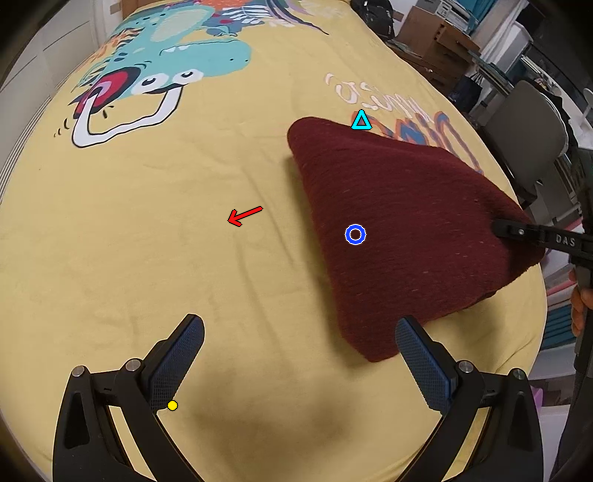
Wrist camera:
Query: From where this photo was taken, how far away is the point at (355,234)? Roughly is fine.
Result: Around 18cm
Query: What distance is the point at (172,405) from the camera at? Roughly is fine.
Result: Around 15cm
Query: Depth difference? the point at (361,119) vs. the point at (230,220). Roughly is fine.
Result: Around 10cm
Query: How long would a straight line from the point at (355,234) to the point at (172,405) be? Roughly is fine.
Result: Around 23cm
